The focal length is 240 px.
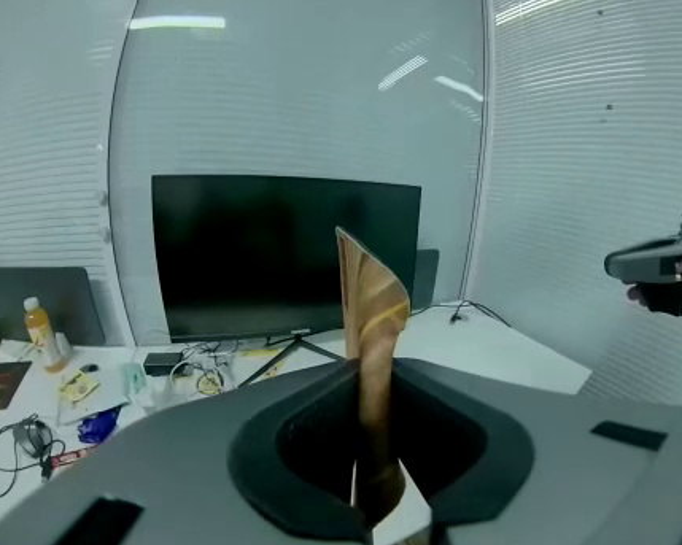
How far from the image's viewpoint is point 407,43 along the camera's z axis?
58.7 centimetres

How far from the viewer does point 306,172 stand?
0.65m

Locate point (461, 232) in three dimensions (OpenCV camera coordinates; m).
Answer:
(0.508, -0.162, 0.918)

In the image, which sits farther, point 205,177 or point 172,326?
point 172,326

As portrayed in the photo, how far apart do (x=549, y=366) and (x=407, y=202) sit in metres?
0.64

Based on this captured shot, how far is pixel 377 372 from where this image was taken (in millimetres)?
94

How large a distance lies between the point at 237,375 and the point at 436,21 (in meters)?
1.35

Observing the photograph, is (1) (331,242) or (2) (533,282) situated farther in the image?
(2) (533,282)

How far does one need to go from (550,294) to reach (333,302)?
744 millimetres

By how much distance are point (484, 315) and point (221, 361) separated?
0.92 meters

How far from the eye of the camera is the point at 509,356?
2.008ft

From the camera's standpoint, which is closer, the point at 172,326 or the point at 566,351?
the point at 172,326

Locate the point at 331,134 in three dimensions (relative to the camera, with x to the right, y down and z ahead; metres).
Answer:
(-0.037, -0.400, 0.630)

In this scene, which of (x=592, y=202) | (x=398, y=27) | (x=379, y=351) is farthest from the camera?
(x=398, y=27)

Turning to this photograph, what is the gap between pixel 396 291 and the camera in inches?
4.02

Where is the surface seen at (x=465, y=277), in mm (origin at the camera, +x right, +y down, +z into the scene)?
(560, 32, 1001)

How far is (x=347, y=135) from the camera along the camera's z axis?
2.122ft

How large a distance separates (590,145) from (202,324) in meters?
1.19

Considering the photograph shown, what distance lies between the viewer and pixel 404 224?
58.1cm

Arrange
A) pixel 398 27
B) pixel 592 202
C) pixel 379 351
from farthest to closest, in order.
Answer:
pixel 398 27 > pixel 592 202 > pixel 379 351

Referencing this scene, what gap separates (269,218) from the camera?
48.9cm

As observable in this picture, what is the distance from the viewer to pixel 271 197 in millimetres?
479

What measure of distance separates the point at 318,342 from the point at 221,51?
0.87m
